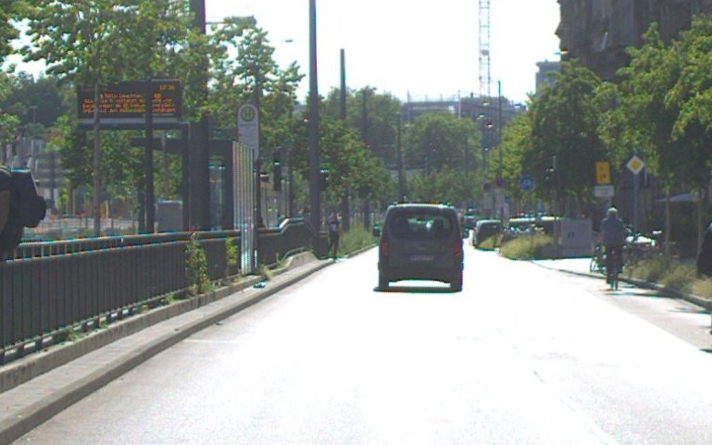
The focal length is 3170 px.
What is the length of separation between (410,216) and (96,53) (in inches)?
951

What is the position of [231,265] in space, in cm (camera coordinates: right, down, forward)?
(-197, 67, 5008)

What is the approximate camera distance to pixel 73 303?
2892 centimetres

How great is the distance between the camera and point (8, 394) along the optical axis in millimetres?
23284

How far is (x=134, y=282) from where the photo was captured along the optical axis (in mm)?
35055

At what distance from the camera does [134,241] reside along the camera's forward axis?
35055mm

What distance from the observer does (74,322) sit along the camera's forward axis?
28.9m

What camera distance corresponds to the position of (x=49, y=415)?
2231 centimetres

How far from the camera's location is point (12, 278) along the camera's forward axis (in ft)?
80.3

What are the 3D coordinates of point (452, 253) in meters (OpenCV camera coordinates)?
(1.98, 0.63, 65.47)

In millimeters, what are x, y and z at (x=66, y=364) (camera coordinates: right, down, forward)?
(-2484, 1212, 27166)

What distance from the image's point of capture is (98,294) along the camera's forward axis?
102 feet

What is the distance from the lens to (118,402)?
25437 mm
